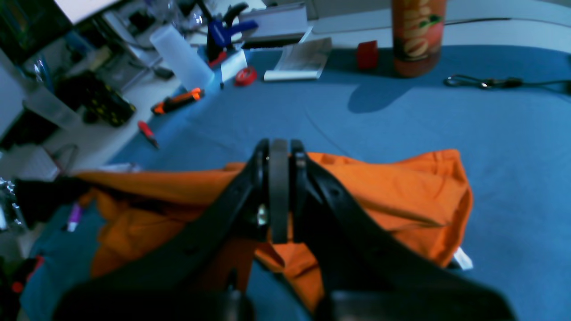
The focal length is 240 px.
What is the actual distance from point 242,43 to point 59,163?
0.58 meters

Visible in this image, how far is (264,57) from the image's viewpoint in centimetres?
50.6

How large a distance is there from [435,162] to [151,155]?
0.47 metres

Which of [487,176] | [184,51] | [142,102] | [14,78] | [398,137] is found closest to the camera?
[487,176]

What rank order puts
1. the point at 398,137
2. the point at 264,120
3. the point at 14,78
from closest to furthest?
the point at 398,137, the point at 264,120, the point at 14,78

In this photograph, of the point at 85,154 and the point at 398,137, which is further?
the point at 85,154

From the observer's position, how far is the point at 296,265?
25.5cm

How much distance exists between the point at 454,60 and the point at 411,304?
38.7 centimetres

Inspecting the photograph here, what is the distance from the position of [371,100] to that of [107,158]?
1.888 ft

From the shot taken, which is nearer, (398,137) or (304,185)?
(304,185)

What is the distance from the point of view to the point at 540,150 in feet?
0.77

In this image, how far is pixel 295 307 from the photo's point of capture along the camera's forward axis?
243mm

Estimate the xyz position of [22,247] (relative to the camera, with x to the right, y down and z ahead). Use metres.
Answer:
(-0.527, 0.174, 0.479)

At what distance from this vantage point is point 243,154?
385 mm

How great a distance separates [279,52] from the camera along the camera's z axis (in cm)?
49.5

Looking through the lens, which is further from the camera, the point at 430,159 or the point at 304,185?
the point at 430,159

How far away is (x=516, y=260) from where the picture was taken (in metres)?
0.20

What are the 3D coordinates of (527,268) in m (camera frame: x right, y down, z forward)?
(0.196, 0.087, 0.195)

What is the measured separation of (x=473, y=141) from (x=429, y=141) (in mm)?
41

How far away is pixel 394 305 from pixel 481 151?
289 millimetres

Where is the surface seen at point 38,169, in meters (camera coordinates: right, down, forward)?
(-0.686, 0.023, 0.668)

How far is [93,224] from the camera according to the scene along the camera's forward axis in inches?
17.26

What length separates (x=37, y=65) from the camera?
0.87 meters
